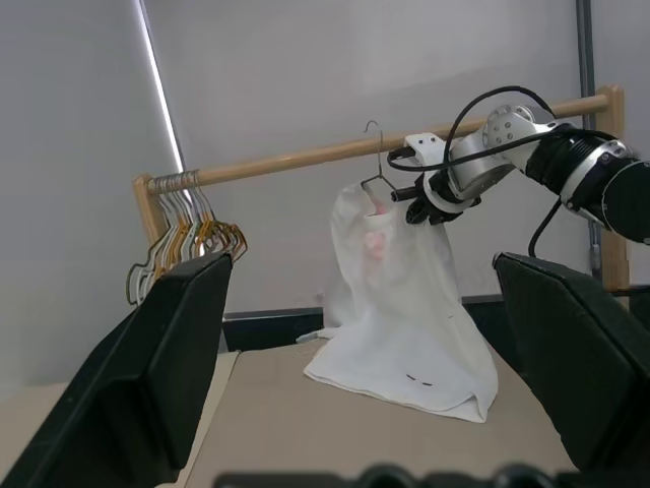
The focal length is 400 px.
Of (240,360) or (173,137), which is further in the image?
(173,137)

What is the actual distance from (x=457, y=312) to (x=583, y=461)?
0.495 metres

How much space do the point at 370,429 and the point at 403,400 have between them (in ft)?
0.198

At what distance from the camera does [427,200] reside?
1.619 ft

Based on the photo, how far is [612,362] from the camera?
6.3 cm

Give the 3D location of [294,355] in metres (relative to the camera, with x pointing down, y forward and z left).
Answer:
(0.185, 0.671, 0.050)

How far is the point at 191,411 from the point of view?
7.5cm

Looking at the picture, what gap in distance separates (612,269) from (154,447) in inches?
27.12

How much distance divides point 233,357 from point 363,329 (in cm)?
24.1

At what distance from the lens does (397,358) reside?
582 mm

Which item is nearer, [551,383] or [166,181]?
[551,383]

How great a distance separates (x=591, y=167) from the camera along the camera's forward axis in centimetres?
33.9

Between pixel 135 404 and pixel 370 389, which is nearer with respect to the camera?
pixel 135 404

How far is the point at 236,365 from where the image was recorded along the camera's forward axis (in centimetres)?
67.5

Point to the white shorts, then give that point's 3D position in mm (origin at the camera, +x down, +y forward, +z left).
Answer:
(401, 316), at (108, 605, -117)

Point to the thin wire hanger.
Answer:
[380, 168]

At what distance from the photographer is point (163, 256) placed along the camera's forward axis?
66.1cm

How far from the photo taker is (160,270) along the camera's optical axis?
0.638 metres

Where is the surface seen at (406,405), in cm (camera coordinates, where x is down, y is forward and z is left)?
(19.4, 48.2, -10.0)

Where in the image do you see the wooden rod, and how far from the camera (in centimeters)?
[285, 164], 66.1 centimeters
